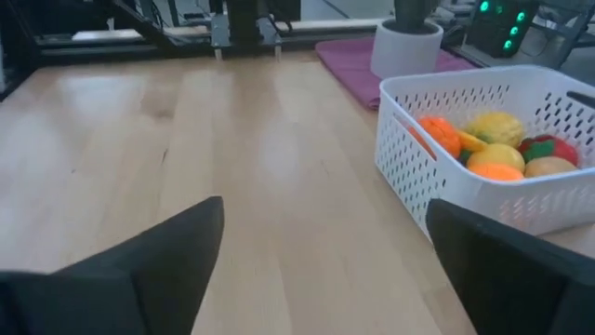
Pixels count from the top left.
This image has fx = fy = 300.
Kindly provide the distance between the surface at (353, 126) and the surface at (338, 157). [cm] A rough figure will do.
roughly 7 centimetres
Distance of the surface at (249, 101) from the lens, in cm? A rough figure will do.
I'd say 42 centimetres.
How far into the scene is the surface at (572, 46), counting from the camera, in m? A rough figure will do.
2.62 metres from the camera.
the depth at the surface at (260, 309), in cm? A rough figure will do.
Somewhere near 21 centimetres.
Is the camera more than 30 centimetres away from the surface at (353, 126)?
yes
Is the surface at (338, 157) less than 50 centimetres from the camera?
yes
